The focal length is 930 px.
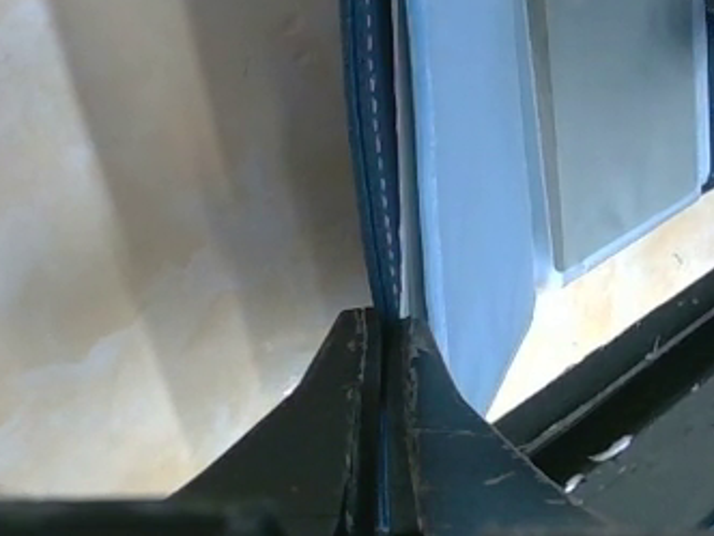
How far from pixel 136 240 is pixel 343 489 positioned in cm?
9.5

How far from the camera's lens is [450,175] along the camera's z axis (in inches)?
5.95

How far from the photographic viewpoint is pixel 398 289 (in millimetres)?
146

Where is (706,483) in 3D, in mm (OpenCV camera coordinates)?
(114, 70, 304)

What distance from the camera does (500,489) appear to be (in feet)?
0.265

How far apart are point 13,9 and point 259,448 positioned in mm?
87

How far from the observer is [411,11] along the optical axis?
13.6 cm

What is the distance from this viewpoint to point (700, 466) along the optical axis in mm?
299

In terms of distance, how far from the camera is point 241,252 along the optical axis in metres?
0.178

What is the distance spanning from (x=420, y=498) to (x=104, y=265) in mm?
100

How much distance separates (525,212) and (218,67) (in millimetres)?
68

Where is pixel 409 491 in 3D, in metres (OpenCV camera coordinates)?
(0.005, 0.019, 0.081)

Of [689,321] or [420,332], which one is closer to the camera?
[420,332]

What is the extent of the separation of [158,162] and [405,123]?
0.156 feet

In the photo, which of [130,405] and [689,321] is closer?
[130,405]

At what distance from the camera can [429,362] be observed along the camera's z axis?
0.119m

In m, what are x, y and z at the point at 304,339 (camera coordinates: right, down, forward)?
(-0.011, 0.014, 0.193)

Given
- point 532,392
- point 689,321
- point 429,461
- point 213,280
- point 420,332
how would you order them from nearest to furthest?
point 429,461, point 420,332, point 213,280, point 532,392, point 689,321

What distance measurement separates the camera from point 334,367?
11.7 centimetres

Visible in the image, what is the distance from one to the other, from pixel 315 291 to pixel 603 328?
96 millimetres

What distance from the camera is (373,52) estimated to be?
0.137 m

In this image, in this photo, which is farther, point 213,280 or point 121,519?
point 213,280

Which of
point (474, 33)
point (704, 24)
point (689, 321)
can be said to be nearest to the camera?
point (474, 33)
